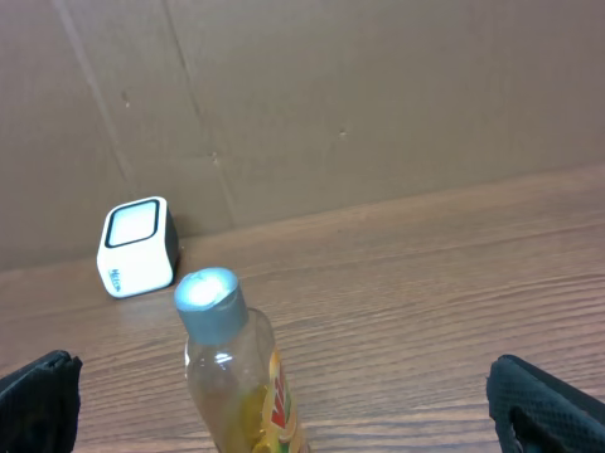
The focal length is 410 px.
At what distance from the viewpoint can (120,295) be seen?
52.6cm

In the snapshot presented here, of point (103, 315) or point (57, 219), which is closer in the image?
point (103, 315)

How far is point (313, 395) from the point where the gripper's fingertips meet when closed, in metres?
0.250

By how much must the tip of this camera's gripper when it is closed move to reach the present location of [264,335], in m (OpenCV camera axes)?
(-0.017, 0.021, 0.113)

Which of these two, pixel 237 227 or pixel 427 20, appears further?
pixel 237 227

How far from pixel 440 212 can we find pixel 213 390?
44.2cm

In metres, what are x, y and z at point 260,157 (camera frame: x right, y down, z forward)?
(-0.063, -0.103, 0.613)

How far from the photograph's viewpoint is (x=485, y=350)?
32.8 cm

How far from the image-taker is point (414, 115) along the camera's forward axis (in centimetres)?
57.5

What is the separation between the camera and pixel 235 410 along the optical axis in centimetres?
19.6

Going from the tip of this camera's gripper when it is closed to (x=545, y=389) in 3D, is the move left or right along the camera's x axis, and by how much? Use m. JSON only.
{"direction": "right", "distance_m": 0.047}

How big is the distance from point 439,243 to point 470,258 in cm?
5.0

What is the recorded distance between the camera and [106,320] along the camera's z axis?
0.492 meters

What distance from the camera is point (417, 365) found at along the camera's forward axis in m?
0.330

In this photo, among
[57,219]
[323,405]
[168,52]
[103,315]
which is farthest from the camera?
[57,219]

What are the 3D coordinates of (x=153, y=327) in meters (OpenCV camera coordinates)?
(-0.168, 0.114, 0.457)

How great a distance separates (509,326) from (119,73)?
57.0 cm

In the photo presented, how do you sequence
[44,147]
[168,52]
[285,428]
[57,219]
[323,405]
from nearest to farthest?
1. [285,428]
2. [323,405]
3. [168,52]
4. [44,147]
5. [57,219]

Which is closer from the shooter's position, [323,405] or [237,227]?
[323,405]

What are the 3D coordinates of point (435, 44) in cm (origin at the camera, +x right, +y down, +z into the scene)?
(17.3, -23.7, 53.3)

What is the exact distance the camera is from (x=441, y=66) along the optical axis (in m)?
0.544

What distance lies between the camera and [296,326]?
1.331 ft

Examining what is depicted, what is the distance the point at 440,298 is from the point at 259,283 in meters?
0.208

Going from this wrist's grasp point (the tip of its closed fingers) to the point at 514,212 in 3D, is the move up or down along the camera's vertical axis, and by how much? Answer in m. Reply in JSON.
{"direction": "up", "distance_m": 0.053}

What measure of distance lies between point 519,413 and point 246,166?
567 millimetres

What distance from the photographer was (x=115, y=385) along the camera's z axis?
0.383 m

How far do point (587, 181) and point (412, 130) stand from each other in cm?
23.8
